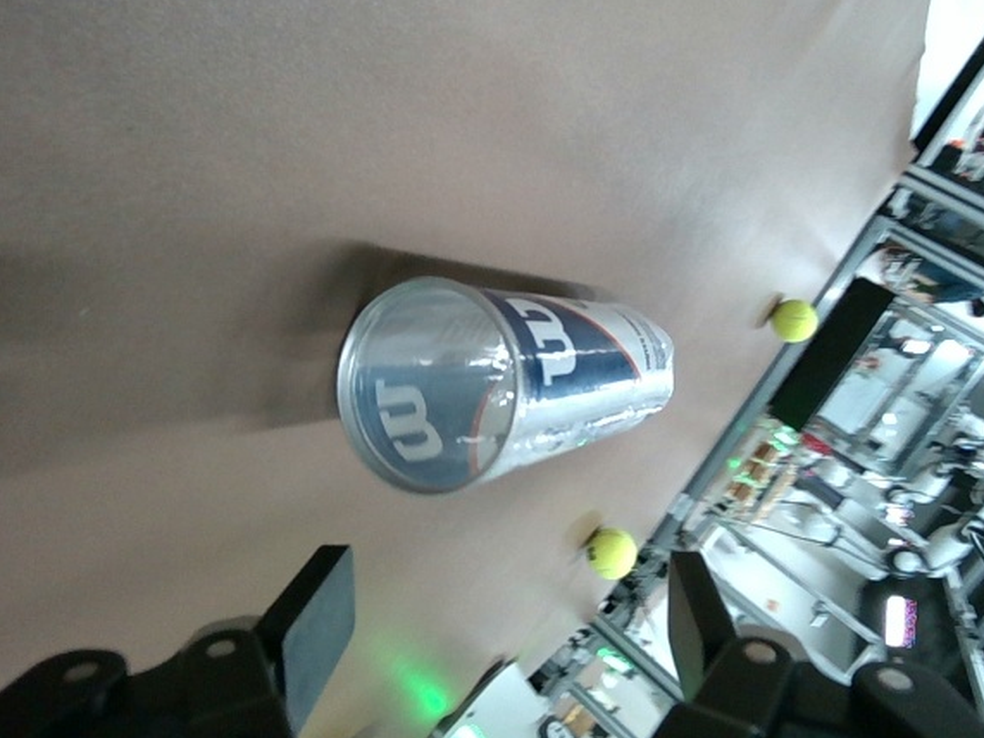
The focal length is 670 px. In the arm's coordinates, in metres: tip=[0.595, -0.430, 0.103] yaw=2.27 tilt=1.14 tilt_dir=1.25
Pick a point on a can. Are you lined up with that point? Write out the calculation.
Can: pixel (497, 381)
Spot straight below the gripper: (240, 352)
Gap right in the picture ≈ 0.060 m
Gap up in the picture ≈ -0.044 m
Picture right, in the arm's axes = (cos(yaw), sin(yaw)) = (cos(2.27), sin(2.27)) = (-0.644, 0.765)
Picture up, in the arm's axes = (-sin(yaw), cos(yaw)) = (-0.765, -0.644)
Move = gap right × picture right + gap up × picture up = 0.060 × (-0.644, 0.765) + (-0.044) × (-0.765, -0.644) = (-0.005, 0.074) m
Goal = tip + move = (0.595, -0.430) + (-0.005, 0.074) = (0.590, -0.356) m
Distance to move = √((-0.005)² + 0.074²) = 0.074 m
Lined up (within 0.02 m)? 0.074 ≥ 0.02, so no
